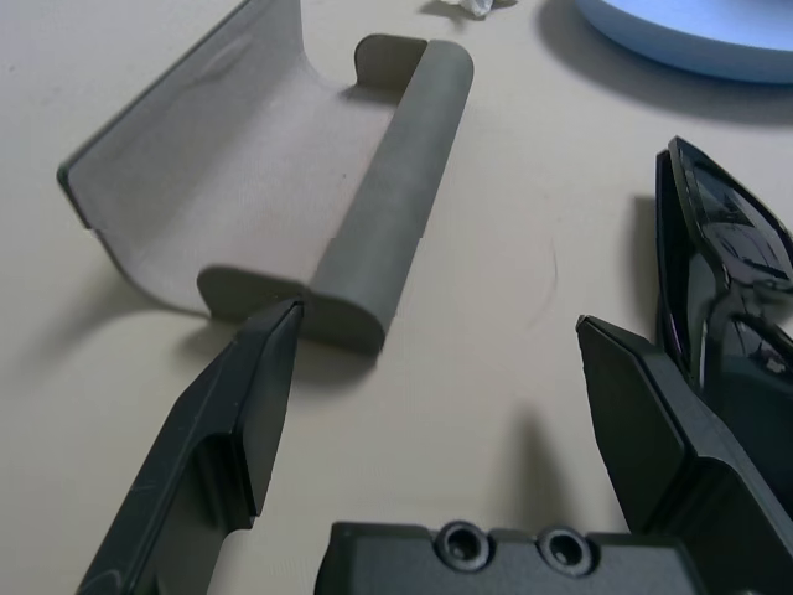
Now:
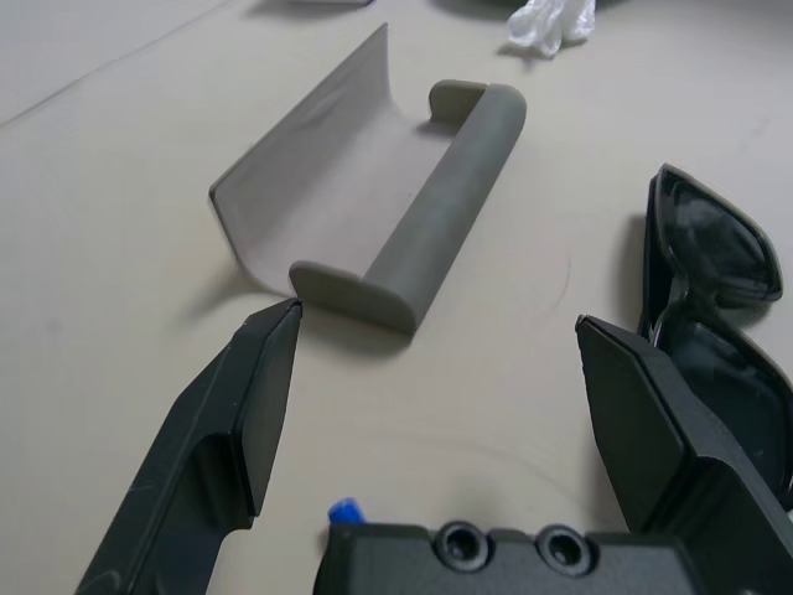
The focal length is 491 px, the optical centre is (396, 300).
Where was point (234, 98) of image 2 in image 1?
[94, 54]
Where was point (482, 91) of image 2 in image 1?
[423, 47]
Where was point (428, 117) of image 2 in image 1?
[353, 80]
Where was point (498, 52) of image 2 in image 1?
[422, 10]
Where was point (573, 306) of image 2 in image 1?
[568, 306]
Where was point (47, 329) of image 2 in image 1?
out of view
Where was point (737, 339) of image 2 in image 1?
[778, 336]
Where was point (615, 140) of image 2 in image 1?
[570, 110]
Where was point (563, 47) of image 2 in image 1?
[494, 7]
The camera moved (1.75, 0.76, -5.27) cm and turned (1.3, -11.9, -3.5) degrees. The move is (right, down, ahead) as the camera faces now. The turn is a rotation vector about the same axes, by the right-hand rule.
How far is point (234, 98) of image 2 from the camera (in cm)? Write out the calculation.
Same point in image 1: (94, 54)
Lens distortion: small
Corrected for the turn = (94, 54) rotated by (-1.3, 11.9, 3.5) degrees = (236, 76)
Shift in y = 76 - 98 = -22 px
Pixels from centre = 76 - 300 = -224 px
Depth = (focal length * move down - pixels from centre * move ahead) / shift = (491 * 0.76 - (-224) * (-5.27)) / (-22) = (373.16 - 1180.48) / (-22) = -807.32 / (-22) = 36.7 cm
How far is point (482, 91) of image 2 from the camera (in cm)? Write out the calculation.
Same point in image 1: (423, 47)
Lens distortion: small
Corrected for the turn = (423, 47) rotated by (-1.3, 11.9, 3.5) degrees = (543, 57)
Shift in x = 543 - 482 = 61 px
Pixels from centre = 543 - 396 = 147 px
Depth = (focal length * move right - pixels from centre * move ahead) / shift = (491 * 1.75 - 147 * (-5.27)) / 61 = (859.25 - (-774.69)) / 61 = 1633.94 / 61 = 26.8 cm
